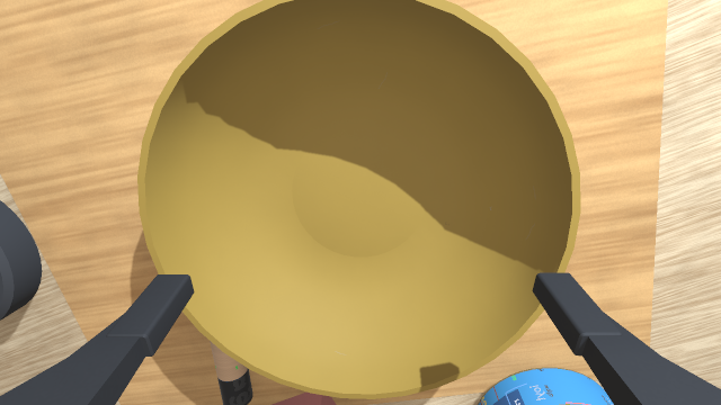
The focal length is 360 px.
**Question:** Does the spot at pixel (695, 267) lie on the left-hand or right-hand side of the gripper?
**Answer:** Right.

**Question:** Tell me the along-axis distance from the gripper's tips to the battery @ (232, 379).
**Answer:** 58 millimetres.

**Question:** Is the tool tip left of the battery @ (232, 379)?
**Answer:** No.

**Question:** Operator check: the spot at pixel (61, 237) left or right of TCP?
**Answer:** Left.

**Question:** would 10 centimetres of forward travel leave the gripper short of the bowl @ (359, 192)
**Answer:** No.

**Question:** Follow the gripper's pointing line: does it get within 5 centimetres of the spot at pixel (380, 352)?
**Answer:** No.

